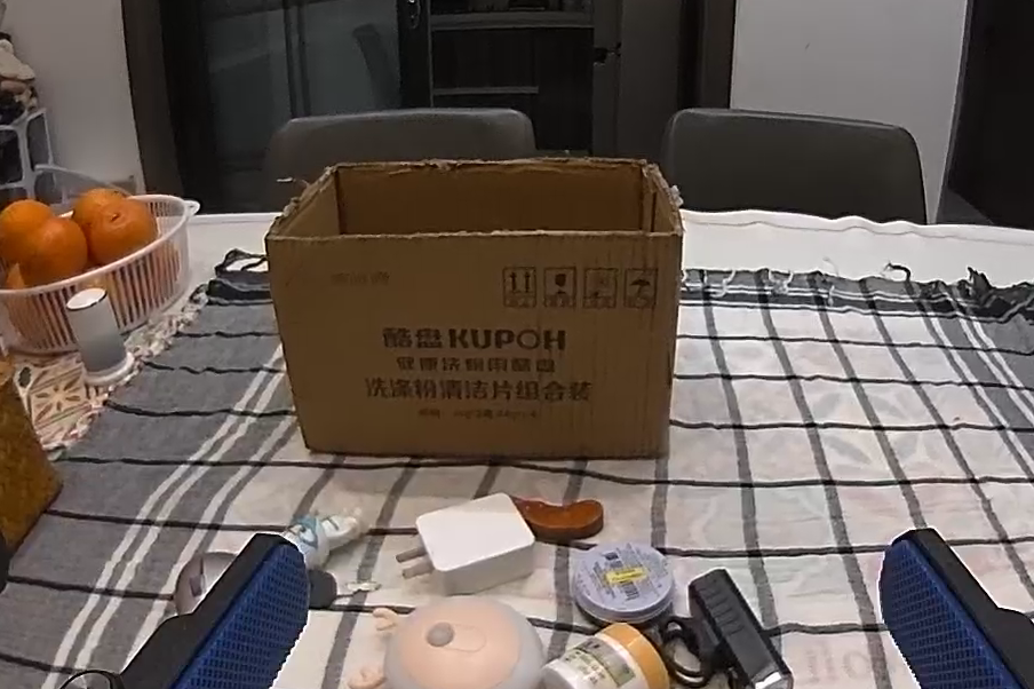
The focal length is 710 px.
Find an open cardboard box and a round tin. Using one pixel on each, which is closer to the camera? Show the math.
Open cardboard box: at (479, 317), depth ≈ 37.4 cm
Round tin: at (620, 580), depth ≈ 32.5 cm
Compare the depths: 32.5 < 37.4
Closer: round tin
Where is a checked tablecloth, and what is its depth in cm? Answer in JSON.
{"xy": [810, 417], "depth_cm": 47.4}
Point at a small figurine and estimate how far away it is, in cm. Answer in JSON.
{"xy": [325, 533], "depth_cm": 34.3}
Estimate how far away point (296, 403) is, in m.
0.401
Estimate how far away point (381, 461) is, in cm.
42.5
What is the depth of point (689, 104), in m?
1.683
